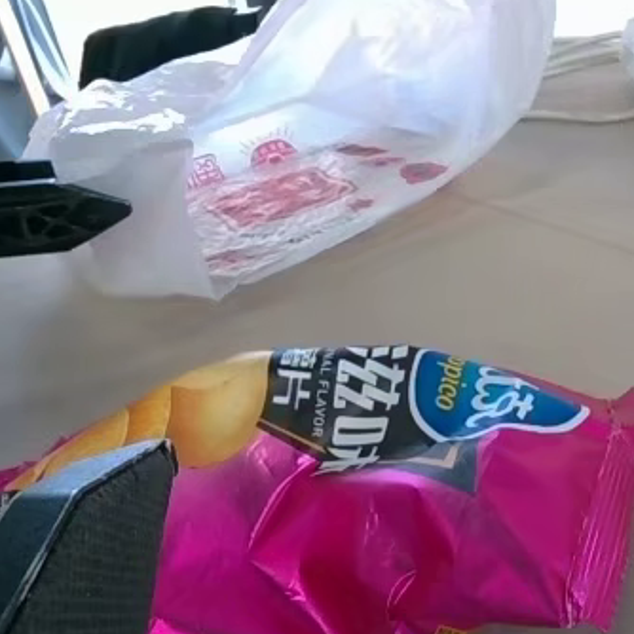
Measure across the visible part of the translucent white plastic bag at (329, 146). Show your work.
Physical size ≈ 11.6 cm
Edge pixels: (260, 31), (375, 223)
Size in pixels = √((375 - 260)² + (223 - 31)²) = 224 px
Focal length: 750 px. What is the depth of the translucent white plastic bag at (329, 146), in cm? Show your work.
Depth = focal length · physical size / size in pixels = 750 · 11.6 / 224 = 38.8 cm
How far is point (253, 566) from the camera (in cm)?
19.1
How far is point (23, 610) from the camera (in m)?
0.061
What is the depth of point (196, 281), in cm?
35.7
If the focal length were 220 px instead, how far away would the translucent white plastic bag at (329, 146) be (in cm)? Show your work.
Depth = focal length · physical size / size in pixels = 220 · 11.6 / 224 = 11.4 cm
